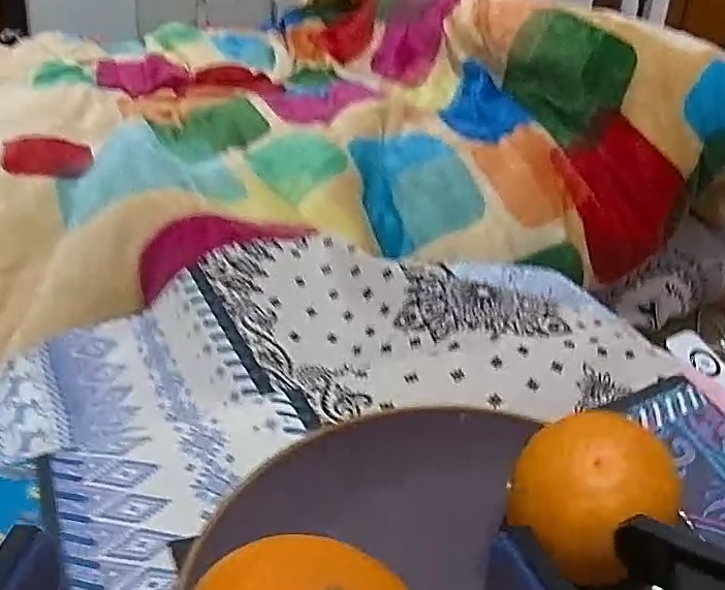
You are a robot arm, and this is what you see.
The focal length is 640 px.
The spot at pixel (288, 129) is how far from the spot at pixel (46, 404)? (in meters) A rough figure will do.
I get 0.36m.
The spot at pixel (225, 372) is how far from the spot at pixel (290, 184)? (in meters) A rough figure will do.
I get 0.23m.
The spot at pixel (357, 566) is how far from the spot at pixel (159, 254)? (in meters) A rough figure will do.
I get 0.28m.
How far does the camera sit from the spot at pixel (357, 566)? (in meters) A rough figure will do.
I'd say 0.15m.
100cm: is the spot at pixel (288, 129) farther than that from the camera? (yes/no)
no
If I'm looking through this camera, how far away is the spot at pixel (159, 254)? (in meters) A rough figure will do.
0.39m or so.
